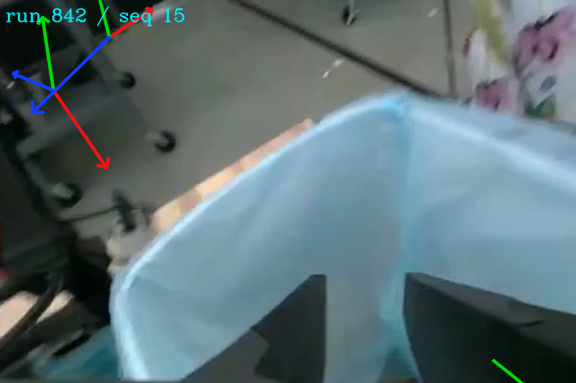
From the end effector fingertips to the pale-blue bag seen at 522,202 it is 111 millimetres.
